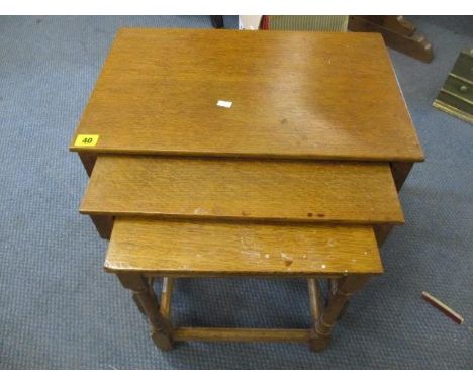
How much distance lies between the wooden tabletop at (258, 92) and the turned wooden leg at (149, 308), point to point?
around 440 mm

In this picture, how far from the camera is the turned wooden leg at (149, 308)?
around 875 mm

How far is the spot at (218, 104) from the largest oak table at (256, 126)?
around 86 mm

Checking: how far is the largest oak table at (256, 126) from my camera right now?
around 859 mm

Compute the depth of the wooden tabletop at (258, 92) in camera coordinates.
around 914 mm

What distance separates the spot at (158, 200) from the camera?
around 792 mm

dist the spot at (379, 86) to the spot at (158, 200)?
around 467 mm

